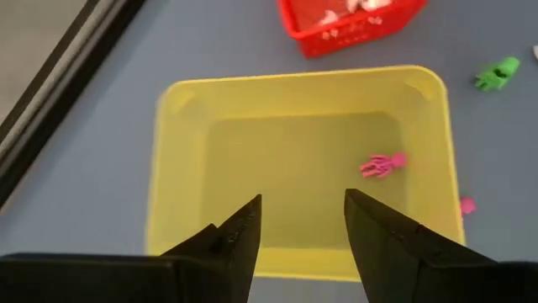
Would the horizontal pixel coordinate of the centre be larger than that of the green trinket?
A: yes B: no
B
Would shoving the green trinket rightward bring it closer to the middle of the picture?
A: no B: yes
A
